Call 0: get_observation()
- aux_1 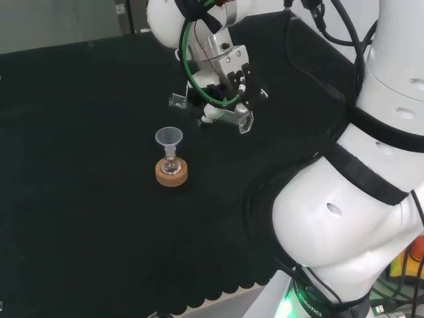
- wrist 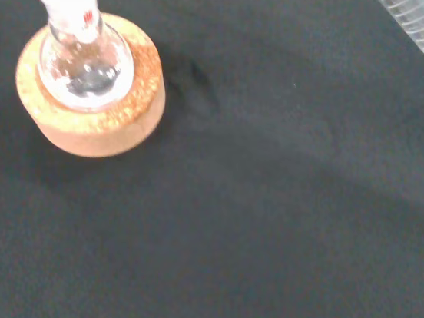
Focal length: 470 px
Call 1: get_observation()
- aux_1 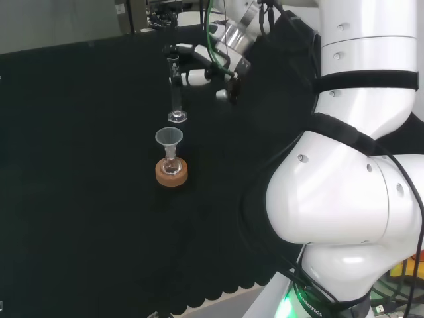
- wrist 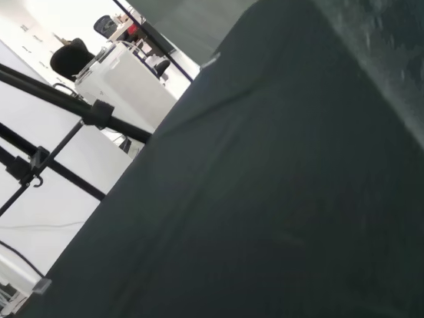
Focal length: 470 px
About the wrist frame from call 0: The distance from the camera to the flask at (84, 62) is 25 cm.
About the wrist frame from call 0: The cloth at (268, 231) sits 27 cm from the camera.
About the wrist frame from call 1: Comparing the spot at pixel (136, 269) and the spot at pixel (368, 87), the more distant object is the spot at pixel (136, 269).
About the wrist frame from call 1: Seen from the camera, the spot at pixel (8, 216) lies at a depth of 223 cm.
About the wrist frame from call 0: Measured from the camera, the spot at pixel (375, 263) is 26 cm away.
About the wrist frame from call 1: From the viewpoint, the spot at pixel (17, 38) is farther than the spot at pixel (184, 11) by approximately 600 cm.
